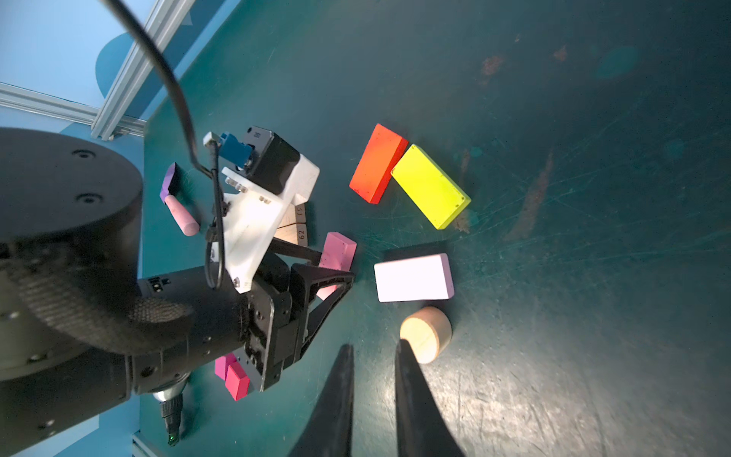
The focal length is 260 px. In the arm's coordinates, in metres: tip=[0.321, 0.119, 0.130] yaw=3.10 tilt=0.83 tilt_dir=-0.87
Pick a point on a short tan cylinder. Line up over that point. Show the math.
Short tan cylinder: at (425, 334)
Where the gripper would land: (459, 297)
Error right in the image: about -0.016 m
Error up in the image: about -0.020 m
Image right, in the arm's axes = (cos(yaw), sin(yaw)) = (cos(3.10), sin(3.10)) = (-0.999, 0.042)
Image up, in the arm's axes = (-sin(yaw), cos(yaw)) = (-0.042, -0.999)
Move = error right * image right + error up * image up = -0.016 * (-0.999, 0.042) + (-0.020) * (-0.042, -0.999) = (0.017, 0.019) m
New position = tip + move = (0.321, 0.119) + (0.017, 0.019) = (0.338, 0.138) m
Length of the move = sqrt(0.017^2 + 0.019^2) = 0.025 m
Already lined up (within 0.02 m)? 0.025 >= 0.02, so no
